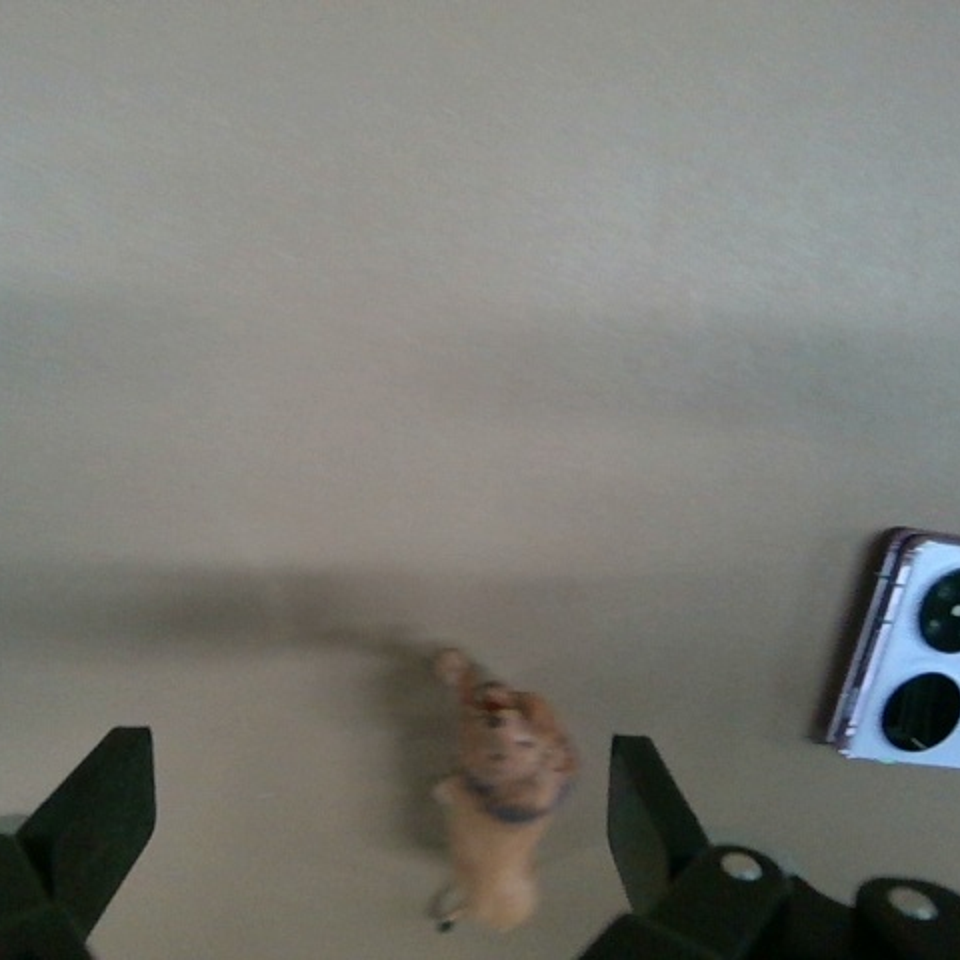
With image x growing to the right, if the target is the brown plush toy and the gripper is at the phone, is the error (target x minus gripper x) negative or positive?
negative

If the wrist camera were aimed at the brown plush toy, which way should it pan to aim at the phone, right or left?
right

